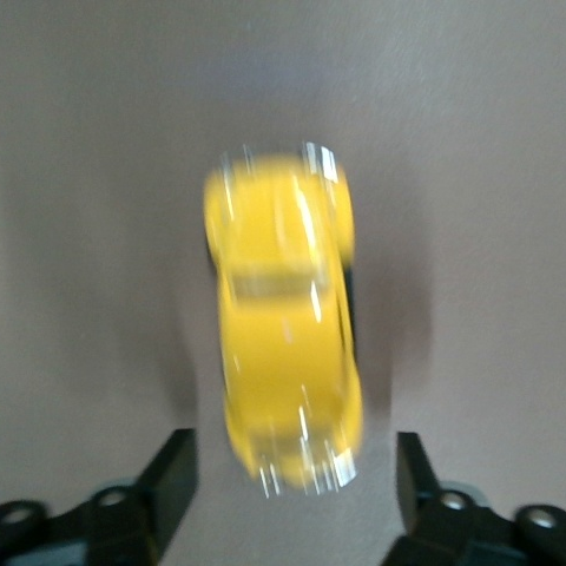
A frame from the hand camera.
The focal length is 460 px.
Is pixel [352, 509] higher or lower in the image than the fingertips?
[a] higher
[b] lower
b
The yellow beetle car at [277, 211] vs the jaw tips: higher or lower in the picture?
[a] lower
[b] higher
b
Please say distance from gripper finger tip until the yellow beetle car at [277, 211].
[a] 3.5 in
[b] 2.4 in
a
